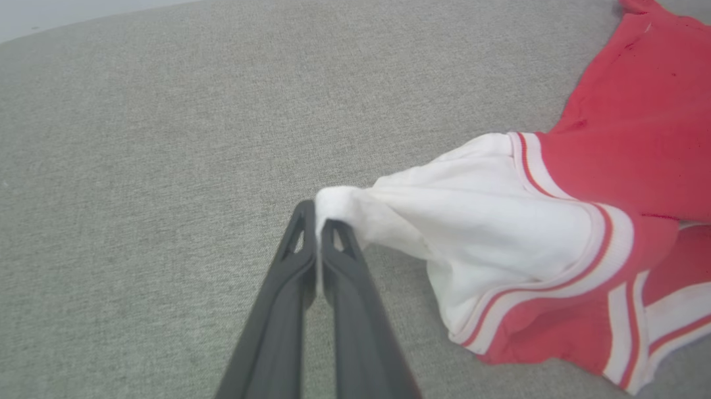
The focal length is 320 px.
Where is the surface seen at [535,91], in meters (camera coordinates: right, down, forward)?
(0.131, -0.079, 0.235)

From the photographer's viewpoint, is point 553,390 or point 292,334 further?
point 553,390

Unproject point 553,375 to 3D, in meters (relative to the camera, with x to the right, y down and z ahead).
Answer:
(0.090, 0.081, 0.152)

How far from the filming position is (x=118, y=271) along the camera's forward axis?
16.1cm

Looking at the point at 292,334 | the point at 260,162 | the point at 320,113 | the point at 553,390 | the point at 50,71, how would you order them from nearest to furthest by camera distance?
the point at 292,334 < the point at 553,390 < the point at 260,162 < the point at 320,113 < the point at 50,71

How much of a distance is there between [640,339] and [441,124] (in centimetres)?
15.1

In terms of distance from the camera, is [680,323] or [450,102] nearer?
[680,323]

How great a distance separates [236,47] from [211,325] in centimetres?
23.0

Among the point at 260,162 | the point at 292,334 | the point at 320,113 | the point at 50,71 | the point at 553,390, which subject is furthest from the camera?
the point at 50,71

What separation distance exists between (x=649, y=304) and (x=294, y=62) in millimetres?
270

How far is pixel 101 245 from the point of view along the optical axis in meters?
0.167

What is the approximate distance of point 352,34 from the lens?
277mm

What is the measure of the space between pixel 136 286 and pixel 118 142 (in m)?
0.109

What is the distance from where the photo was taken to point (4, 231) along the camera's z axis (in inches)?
6.71

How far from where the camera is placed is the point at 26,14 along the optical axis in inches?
17.20

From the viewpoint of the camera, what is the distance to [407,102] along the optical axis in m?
0.226

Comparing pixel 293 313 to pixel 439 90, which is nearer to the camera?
pixel 293 313

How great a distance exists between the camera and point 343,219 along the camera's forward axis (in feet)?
0.299

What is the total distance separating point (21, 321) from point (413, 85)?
0.272 metres

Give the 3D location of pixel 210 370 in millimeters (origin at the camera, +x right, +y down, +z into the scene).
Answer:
(-65, 78, 144)

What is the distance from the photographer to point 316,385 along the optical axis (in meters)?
0.143

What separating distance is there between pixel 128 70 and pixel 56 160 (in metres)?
0.102

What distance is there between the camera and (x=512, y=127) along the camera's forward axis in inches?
8.49
